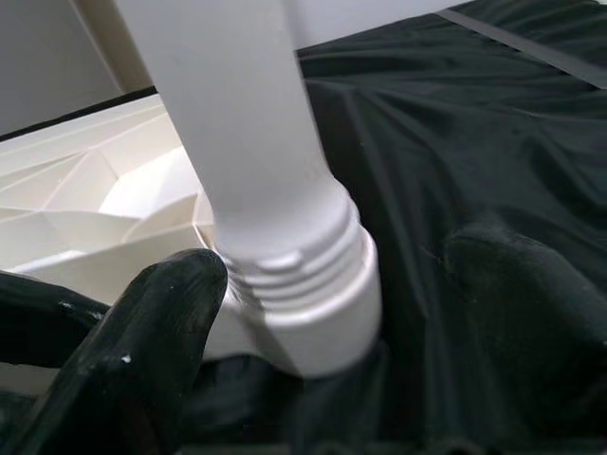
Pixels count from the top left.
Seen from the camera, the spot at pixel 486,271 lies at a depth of 0.082 meters.
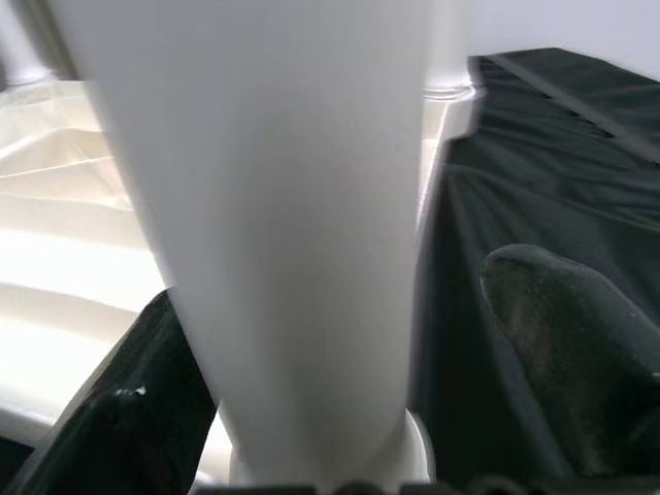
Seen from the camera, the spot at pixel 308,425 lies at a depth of 0.067 meters.
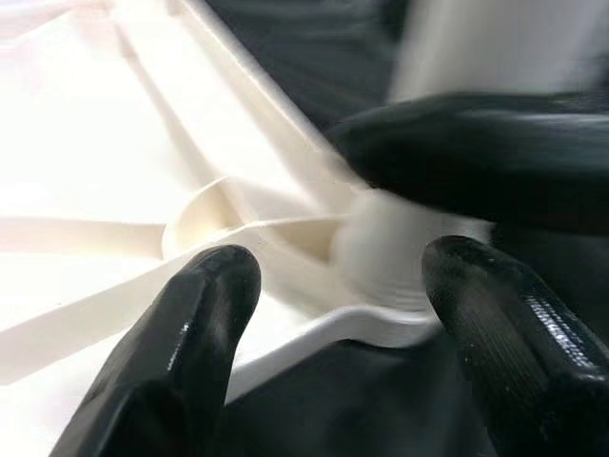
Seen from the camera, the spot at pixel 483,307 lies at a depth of 0.071 meters.
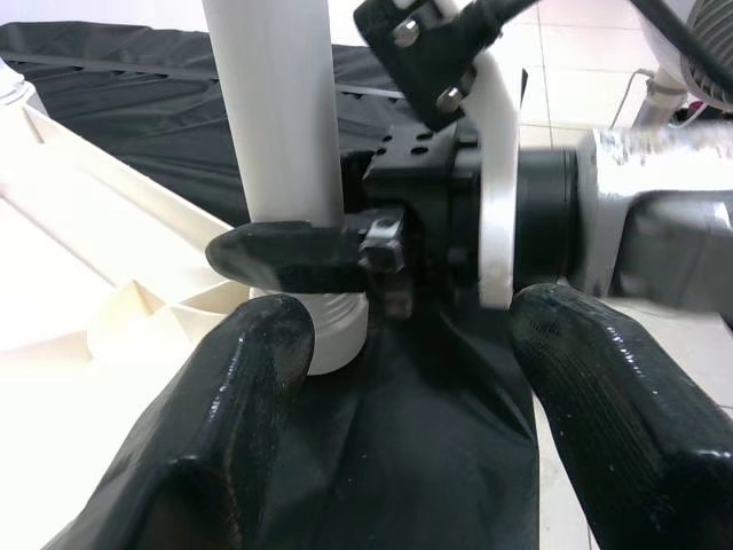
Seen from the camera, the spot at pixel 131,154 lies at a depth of 0.325 meters.
